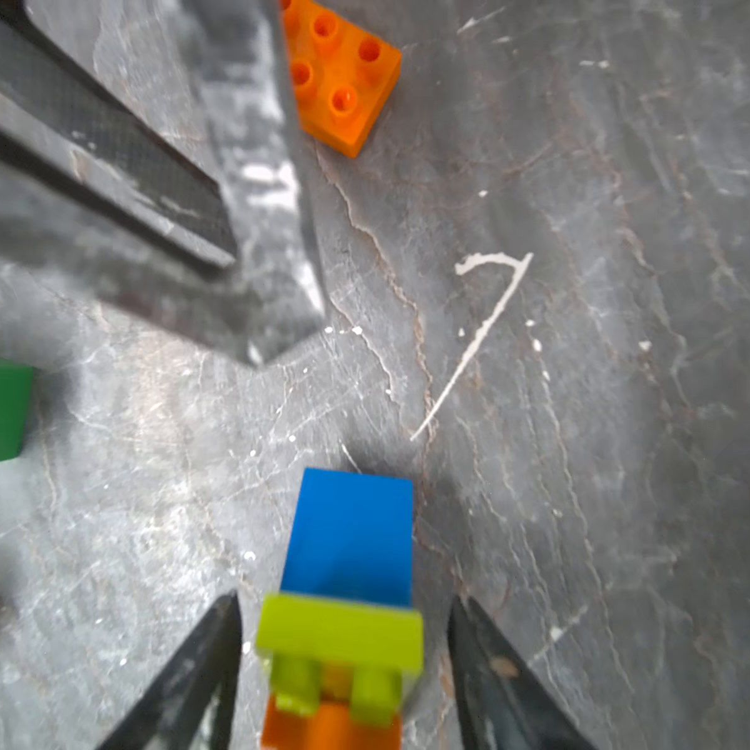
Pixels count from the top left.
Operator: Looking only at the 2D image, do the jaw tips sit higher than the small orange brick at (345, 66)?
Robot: No.
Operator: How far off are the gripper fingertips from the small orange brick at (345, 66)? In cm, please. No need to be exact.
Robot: Estimated at 15cm.
